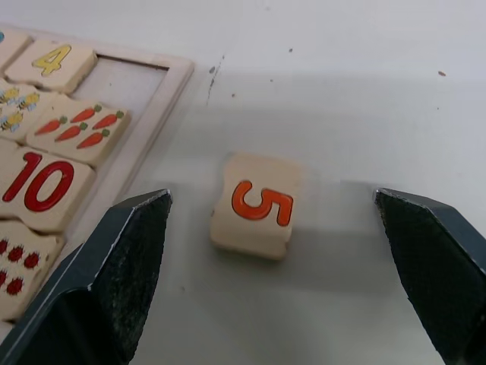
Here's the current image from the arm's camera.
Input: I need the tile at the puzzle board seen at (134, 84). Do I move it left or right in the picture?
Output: Left.
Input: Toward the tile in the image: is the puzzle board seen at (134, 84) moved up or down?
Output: Down.
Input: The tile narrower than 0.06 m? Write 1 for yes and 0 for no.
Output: 1
